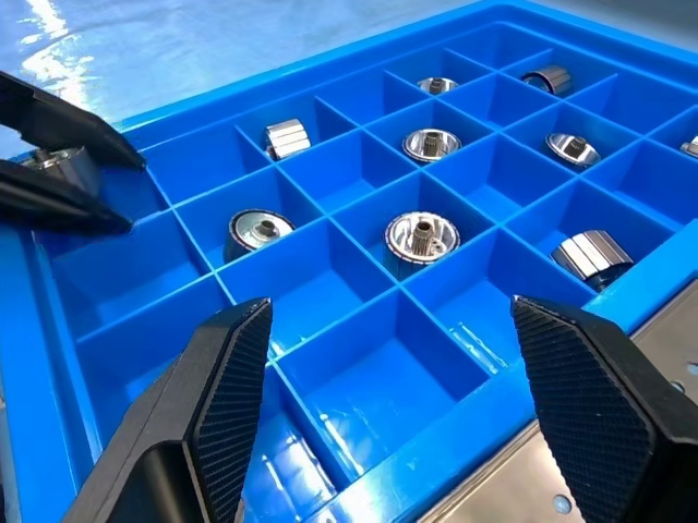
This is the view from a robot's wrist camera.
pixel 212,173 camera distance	25 centimeters
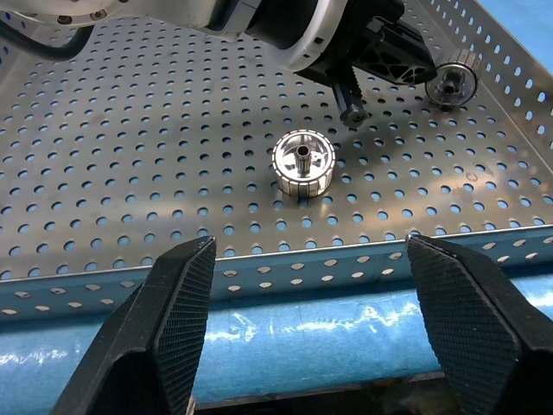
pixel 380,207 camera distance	21 centimeters
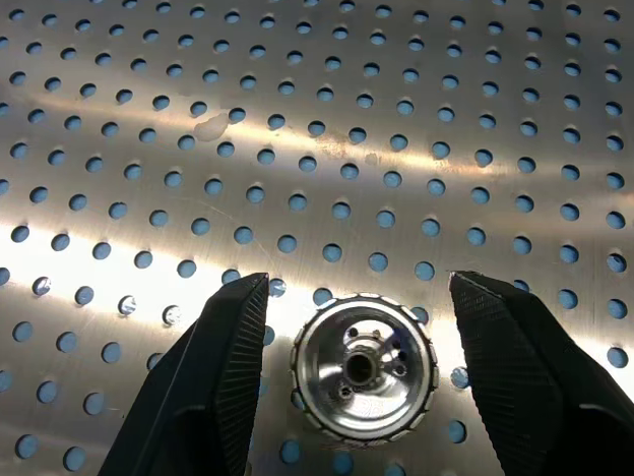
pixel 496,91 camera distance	20 centimeters
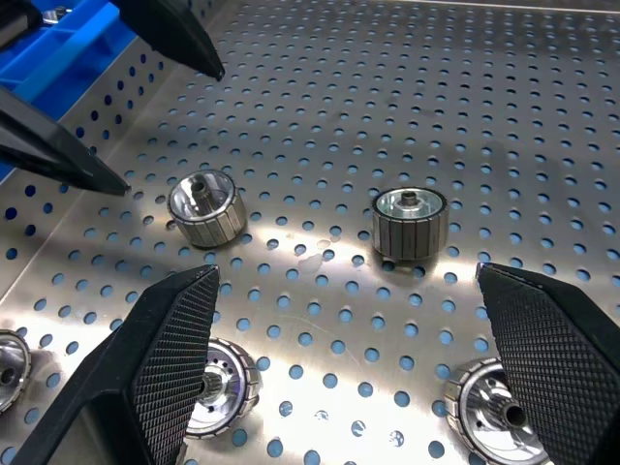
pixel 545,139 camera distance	26 centimeters
